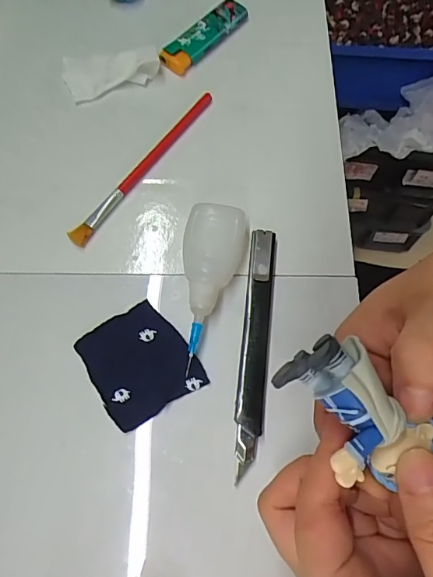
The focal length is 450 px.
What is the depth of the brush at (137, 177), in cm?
30.2
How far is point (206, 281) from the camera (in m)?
0.252
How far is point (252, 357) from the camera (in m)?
0.250
